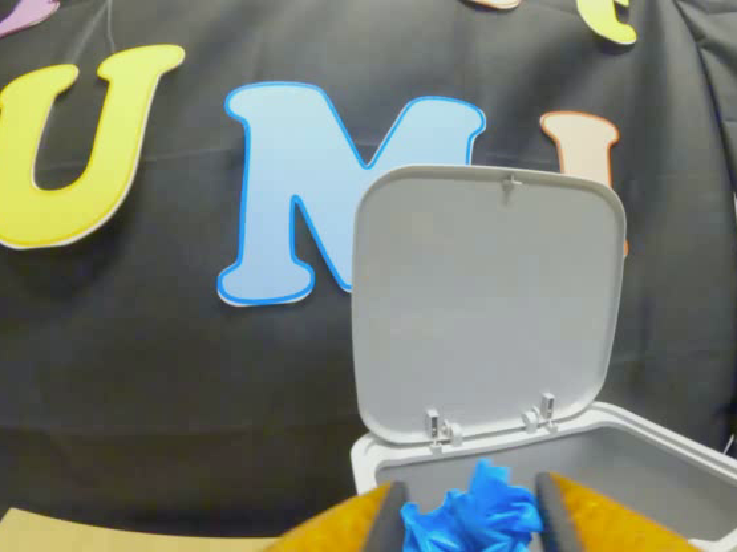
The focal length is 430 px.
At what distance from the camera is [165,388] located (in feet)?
1.653

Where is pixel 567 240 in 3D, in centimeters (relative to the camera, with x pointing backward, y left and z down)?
(-28.7, -14.5, -3.1)

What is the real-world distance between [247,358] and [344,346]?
0.436 feet

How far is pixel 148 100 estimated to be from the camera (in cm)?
49.8

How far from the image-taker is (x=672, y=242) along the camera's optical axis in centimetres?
66.2

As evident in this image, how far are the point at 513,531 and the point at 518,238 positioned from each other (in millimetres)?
223

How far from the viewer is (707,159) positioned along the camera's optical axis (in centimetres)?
62.0

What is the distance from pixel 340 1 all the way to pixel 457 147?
0.352m

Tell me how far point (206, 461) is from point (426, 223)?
0.490m

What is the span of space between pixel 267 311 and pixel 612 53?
933 millimetres

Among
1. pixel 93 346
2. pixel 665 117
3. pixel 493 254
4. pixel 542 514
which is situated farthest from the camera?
pixel 665 117

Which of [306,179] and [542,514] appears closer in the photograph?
[542,514]

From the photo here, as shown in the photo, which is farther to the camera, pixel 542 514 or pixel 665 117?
pixel 665 117

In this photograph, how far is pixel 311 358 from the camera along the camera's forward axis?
55.7 cm

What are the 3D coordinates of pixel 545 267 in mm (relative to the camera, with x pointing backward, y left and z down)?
(-288, -127, -8)

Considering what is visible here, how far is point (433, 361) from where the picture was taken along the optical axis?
0.288m

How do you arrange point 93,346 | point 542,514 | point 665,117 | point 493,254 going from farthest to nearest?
point 665,117, point 93,346, point 493,254, point 542,514

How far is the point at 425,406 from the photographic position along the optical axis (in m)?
0.291

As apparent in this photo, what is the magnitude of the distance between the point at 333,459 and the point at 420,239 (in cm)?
44.7

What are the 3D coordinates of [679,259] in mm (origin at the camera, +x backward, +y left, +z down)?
(-652, -585, -44)

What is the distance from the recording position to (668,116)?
66.7 cm

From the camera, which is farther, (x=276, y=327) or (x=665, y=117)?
(x=665, y=117)

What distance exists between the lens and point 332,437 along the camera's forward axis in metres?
0.563
